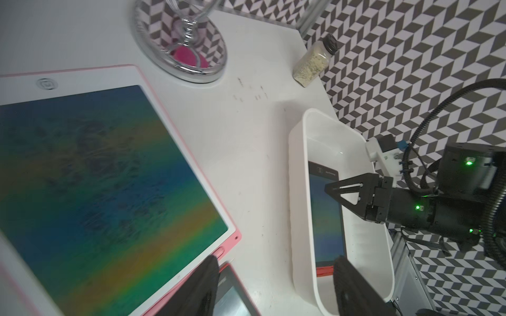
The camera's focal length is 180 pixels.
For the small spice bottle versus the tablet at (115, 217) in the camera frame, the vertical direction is up.
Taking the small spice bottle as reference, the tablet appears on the left side in the photo.
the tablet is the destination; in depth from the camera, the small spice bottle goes closer
